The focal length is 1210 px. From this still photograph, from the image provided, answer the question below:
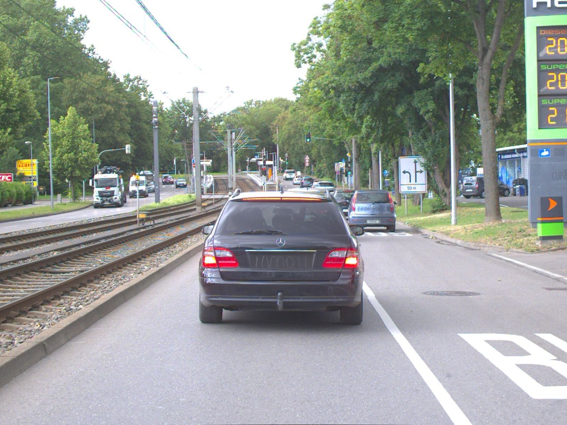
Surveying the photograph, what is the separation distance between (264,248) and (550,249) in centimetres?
1633

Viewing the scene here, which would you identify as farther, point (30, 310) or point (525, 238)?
point (525, 238)

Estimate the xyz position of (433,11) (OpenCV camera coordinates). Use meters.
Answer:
(4.36, -5.81, 35.30)

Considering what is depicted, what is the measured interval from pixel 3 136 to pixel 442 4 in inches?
1344

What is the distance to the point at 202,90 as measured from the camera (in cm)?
7257

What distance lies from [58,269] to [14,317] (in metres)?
8.59

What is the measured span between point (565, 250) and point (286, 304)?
53.8 feet

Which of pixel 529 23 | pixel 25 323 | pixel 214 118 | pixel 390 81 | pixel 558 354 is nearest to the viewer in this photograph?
pixel 558 354

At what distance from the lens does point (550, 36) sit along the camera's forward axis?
101 ft

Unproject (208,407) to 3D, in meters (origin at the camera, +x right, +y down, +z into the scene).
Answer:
(-0.51, 1.33, 8.33)

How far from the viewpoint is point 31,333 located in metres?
11.8

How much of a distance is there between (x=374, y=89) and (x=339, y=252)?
41.5 metres

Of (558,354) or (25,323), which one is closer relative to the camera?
(558,354)

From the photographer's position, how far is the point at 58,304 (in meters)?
15.1

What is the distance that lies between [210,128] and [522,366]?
6324 centimetres

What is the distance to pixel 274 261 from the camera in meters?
12.2

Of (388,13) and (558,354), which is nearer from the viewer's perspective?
(558,354)

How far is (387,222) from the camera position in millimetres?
41190

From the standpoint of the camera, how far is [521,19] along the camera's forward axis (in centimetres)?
3680

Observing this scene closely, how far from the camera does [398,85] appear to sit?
163ft

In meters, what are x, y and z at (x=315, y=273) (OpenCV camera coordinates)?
(0.32, 0.61, 12.18)

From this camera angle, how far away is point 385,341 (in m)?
12.0

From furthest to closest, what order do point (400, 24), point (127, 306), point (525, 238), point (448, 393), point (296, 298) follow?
1. point (400, 24)
2. point (525, 238)
3. point (127, 306)
4. point (296, 298)
5. point (448, 393)
